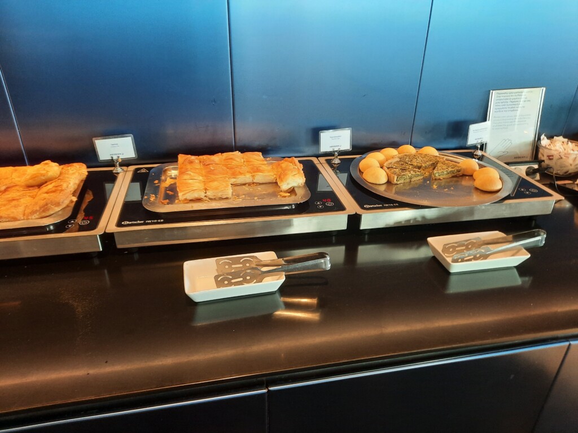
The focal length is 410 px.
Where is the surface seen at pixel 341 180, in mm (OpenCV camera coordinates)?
(150, -104, 1159)

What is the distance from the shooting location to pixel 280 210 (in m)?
0.98

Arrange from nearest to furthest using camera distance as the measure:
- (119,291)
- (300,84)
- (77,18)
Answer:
(119,291)
(77,18)
(300,84)

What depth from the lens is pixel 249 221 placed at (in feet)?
3.05

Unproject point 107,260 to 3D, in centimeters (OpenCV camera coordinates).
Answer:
(-41, 10, 92)

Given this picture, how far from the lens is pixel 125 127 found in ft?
3.92

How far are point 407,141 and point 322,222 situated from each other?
1.98 feet

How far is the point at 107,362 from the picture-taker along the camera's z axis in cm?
69

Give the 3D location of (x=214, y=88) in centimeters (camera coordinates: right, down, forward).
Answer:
(-22, -37, 119)

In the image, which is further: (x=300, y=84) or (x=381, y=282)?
(x=300, y=84)

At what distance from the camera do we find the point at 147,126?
3.95 feet

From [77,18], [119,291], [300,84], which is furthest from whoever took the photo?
[300,84]

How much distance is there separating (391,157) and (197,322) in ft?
2.55

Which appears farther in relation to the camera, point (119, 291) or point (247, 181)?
point (247, 181)

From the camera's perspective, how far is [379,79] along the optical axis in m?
1.27

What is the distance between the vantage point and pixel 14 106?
1.10m

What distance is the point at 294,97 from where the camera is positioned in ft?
4.09

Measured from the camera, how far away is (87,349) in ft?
2.32

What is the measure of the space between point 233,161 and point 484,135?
853mm

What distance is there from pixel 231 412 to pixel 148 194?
0.55m

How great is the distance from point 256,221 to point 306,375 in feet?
1.17

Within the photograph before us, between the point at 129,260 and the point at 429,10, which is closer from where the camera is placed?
the point at 129,260

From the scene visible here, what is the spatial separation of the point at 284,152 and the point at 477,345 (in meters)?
0.82
